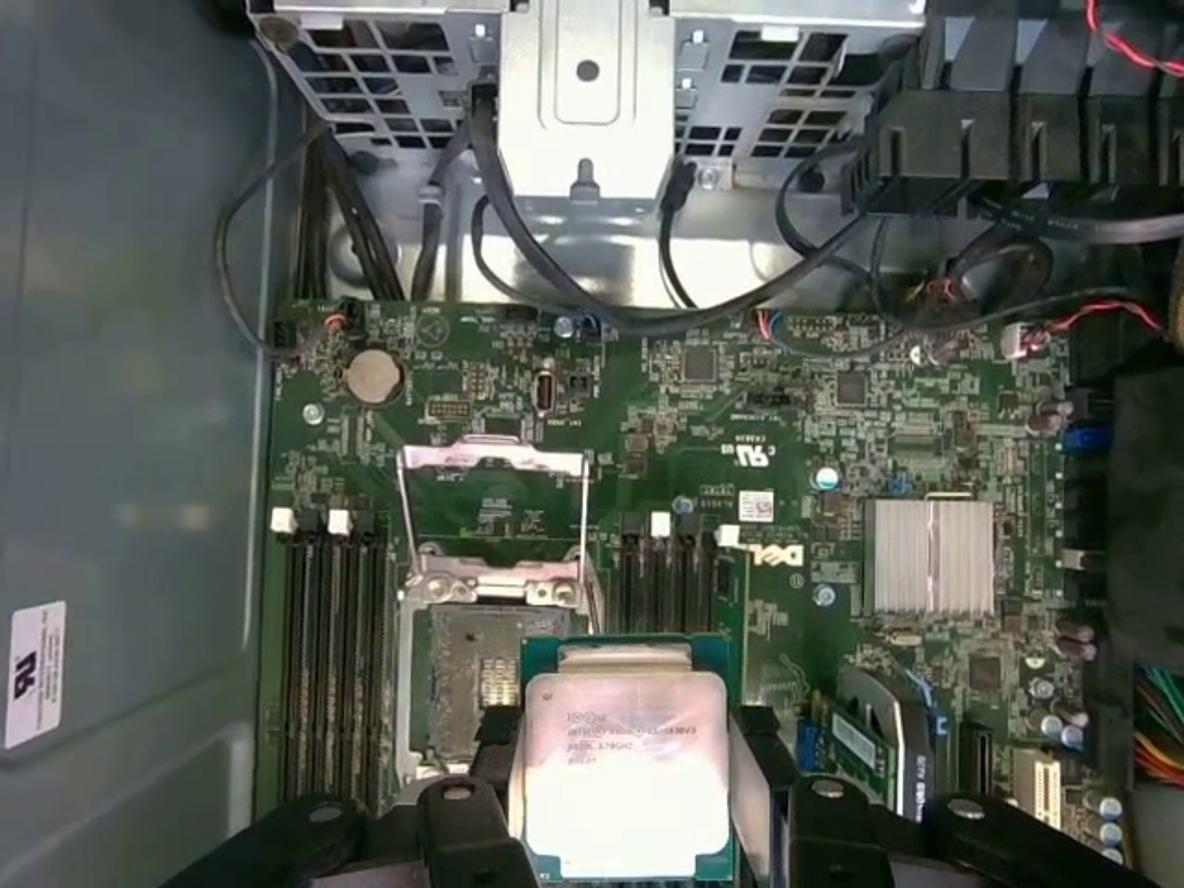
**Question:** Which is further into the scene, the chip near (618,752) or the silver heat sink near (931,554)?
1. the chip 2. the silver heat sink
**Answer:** 2. the silver heat sink

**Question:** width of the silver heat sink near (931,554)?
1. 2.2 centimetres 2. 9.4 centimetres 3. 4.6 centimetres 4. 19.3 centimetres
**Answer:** 3. 4.6 centimetres

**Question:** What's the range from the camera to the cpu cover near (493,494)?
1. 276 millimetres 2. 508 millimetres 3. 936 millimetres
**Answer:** 1. 276 millimetres

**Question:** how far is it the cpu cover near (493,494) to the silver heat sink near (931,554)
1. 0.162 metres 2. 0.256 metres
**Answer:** 1. 0.162 metres

